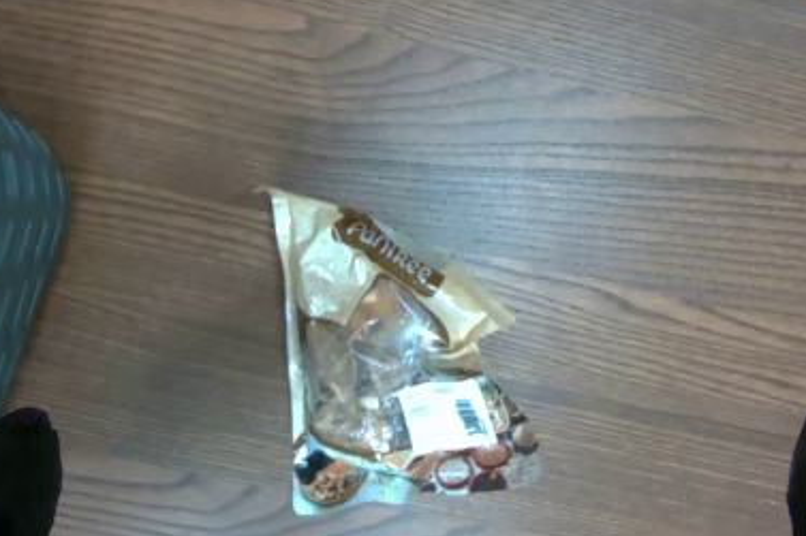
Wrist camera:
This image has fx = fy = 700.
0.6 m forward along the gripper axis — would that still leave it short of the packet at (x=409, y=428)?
No

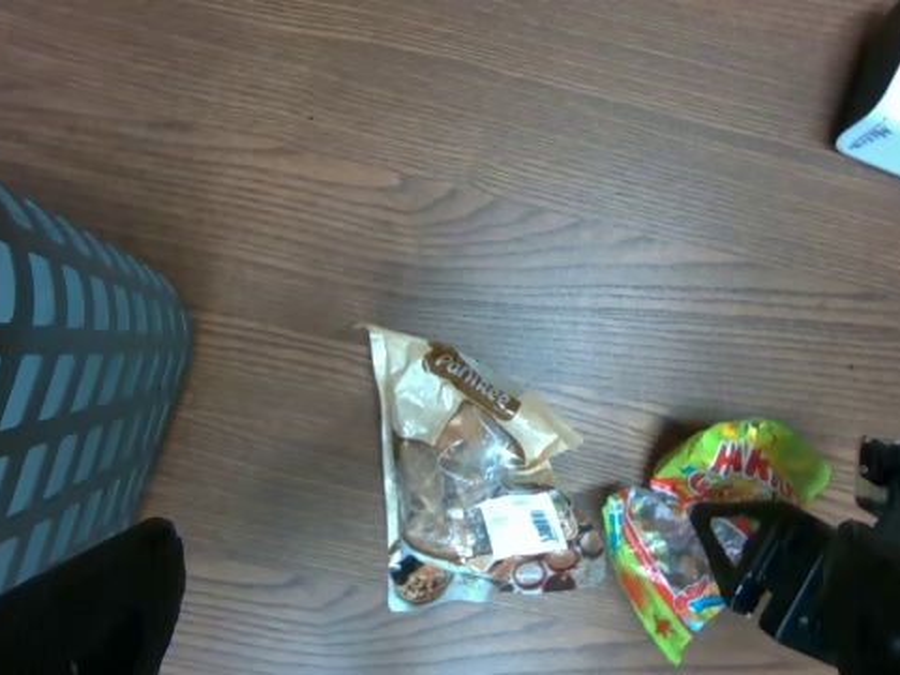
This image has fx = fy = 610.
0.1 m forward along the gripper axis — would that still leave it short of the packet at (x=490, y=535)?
Yes

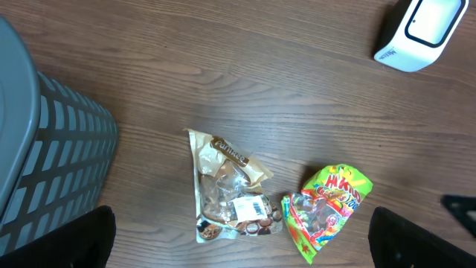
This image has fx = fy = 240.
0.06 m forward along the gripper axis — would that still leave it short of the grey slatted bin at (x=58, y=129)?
Yes

